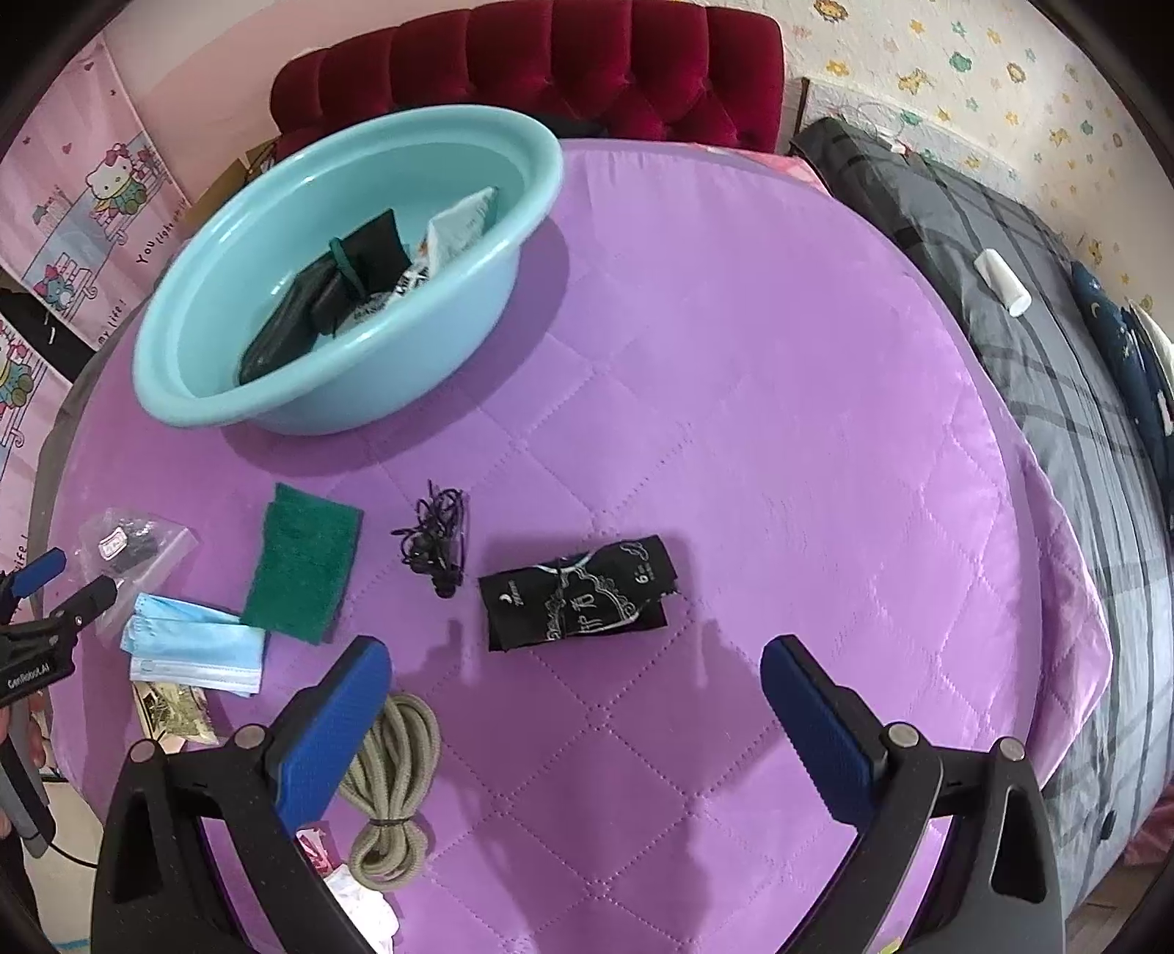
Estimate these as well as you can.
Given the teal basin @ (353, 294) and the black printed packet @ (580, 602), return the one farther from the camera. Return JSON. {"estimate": "teal basin"}
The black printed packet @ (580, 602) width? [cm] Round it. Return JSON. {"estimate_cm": 3}
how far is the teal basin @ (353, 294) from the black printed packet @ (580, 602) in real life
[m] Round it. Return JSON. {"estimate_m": 0.25}
